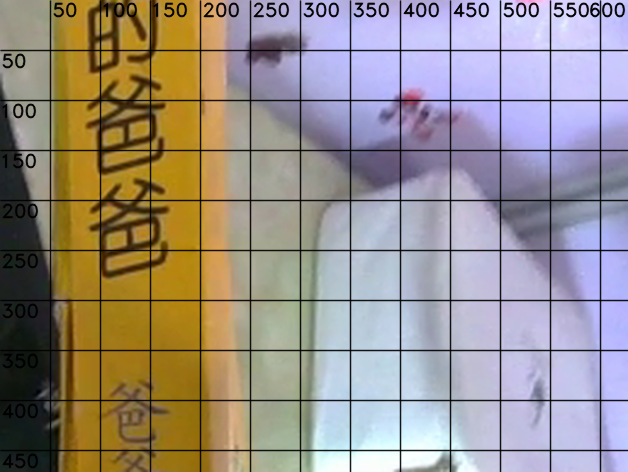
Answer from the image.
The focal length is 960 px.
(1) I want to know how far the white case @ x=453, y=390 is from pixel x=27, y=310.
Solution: 29.3 centimetres
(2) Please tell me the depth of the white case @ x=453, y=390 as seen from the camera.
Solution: 54.1 centimetres
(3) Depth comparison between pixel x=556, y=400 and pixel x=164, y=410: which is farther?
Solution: Pixel x=556, y=400
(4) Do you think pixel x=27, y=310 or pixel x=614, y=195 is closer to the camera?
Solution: Pixel x=27, y=310
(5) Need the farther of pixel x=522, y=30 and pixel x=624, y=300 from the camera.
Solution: Pixel x=624, y=300
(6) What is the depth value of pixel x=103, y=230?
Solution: 7.0 centimetres
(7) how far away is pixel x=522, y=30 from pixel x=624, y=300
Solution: 26.7 centimetres
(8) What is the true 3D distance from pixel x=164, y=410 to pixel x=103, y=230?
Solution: 1.4 centimetres
